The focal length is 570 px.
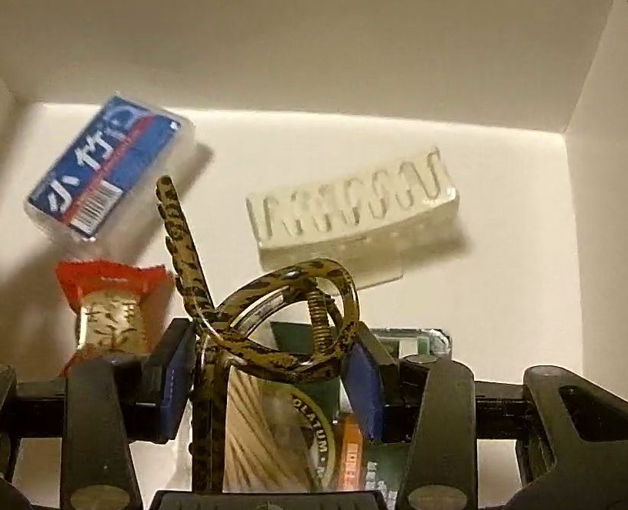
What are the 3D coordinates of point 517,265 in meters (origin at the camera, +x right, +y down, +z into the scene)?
(0.095, 0.006, 0.259)

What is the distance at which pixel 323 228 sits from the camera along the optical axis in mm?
227

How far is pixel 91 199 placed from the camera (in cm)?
25.5

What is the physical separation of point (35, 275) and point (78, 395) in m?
0.217

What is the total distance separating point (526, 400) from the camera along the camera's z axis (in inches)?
3.43

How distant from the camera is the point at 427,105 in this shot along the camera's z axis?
0.936 feet

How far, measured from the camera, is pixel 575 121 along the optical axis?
0.892 ft

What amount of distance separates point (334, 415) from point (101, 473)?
169 millimetres

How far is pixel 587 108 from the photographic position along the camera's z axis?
0.823 ft

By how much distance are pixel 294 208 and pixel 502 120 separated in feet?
0.433

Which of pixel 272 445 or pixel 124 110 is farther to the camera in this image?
pixel 124 110

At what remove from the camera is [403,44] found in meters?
0.250

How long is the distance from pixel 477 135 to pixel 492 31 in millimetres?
68

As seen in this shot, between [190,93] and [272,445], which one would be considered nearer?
[272,445]

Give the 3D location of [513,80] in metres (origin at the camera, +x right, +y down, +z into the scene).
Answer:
(0.099, -0.082, 0.259)

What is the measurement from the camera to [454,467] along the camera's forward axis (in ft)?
0.223

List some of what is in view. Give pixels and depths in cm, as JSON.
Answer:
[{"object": "white-lined open box", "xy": [270, 26], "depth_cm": 25.0}, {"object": "red snack packet", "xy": [112, 303], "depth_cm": 23.3}, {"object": "blue tissue pack", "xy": [108, 168], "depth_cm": 26.2}]
